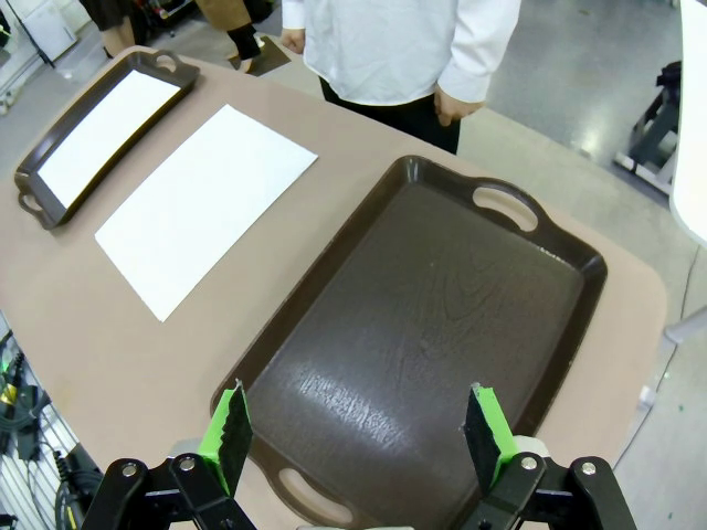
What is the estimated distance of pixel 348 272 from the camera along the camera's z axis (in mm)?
446

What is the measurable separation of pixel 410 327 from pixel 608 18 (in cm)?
314.3

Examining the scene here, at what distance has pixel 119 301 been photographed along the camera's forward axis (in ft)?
1.542

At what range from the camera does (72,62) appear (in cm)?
244.4

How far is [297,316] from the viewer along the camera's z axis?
424 millimetres

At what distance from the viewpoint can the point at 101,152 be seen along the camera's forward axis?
0.592 m

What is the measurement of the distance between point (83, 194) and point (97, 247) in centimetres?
10.9

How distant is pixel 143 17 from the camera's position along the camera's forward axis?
6.946 feet

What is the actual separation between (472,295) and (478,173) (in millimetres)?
163

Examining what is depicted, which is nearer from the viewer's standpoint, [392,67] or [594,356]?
[594,356]

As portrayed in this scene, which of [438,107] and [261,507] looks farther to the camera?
[438,107]

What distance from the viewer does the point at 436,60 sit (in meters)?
0.598

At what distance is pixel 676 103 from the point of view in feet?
3.753

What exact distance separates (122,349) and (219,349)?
14.3 cm

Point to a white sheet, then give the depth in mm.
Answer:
(207, 202), 515 mm

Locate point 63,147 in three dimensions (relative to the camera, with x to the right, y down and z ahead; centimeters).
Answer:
(-58.8, -25.9, 62.2)

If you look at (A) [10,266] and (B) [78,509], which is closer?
(B) [78,509]

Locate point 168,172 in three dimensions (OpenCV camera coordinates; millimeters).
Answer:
(-284, -157, 549)
